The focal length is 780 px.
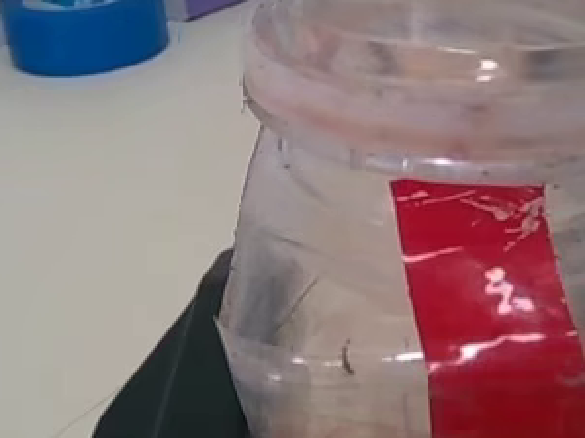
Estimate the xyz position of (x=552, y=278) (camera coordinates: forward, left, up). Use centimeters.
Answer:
(6.0, -2.1, -0.5)

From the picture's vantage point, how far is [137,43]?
0.56m

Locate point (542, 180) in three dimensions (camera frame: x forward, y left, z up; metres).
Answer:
(0.062, -0.020, 0.003)

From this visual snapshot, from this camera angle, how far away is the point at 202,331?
2.91 inches

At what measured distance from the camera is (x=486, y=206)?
0.204ft

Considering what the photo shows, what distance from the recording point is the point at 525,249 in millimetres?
61

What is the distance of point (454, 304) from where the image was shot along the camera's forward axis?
0.06 m

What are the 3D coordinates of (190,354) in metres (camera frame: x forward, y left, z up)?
(0.072, 0.009, -0.012)

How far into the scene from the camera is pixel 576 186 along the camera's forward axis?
62mm

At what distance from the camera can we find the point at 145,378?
0.236ft

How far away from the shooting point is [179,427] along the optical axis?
65 mm

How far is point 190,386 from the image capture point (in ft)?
0.23
